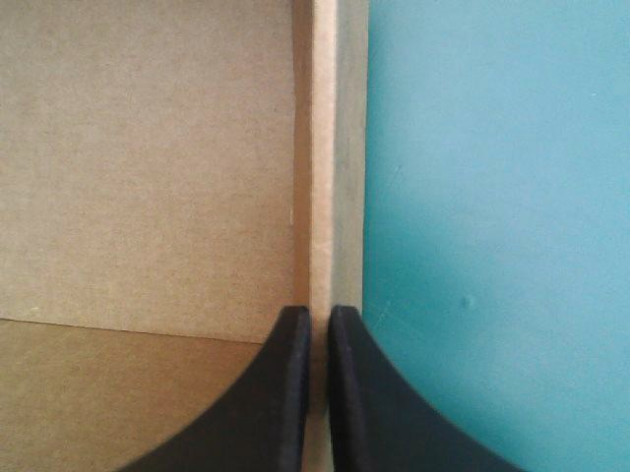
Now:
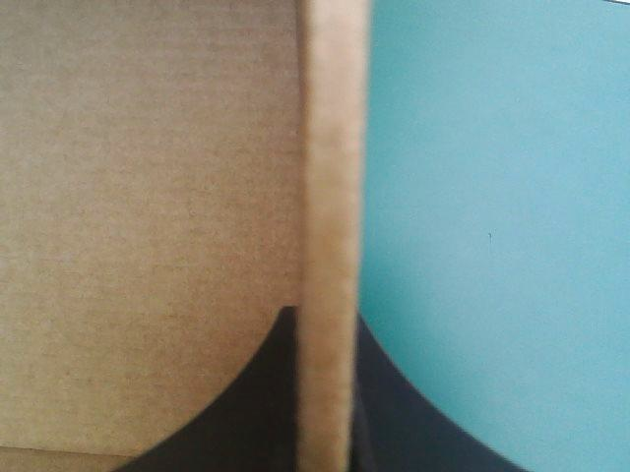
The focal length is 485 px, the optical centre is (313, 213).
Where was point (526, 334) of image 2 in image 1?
[586, 76]
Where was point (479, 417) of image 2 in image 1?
[511, 203]
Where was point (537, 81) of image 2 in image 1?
out of view
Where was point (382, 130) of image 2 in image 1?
out of view
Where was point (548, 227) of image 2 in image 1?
out of view
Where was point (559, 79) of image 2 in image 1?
out of view
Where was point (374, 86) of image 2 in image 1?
out of view
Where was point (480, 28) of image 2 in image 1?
out of view
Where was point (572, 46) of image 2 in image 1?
out of view
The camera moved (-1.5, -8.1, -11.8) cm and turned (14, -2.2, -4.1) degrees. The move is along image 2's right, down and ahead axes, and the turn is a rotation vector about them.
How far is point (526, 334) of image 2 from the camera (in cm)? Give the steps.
In image 1: (586, 76)
Lens distortion: small
Corrected for the turn = (586, 76) rotated by (-14, 2.2, 4.1) degrees = (606, 216)
Parallax in y = 216 - 334 = -118 px
Pixels from centre = 216 - 213 = 3 px
Depth = (focal length * move down - pixels from centre * move ahead) / parallax = (485 * (-8.1) - 3 * (-11.8)) / (-118) = (-3928.5 - (-35.4)) / (-118) = -3893.1 / (-118) = 33.0 cm
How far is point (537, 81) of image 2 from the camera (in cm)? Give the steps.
In image 1: out of view, so can't triangulate
Estimated depth ≈ 37.9 cm
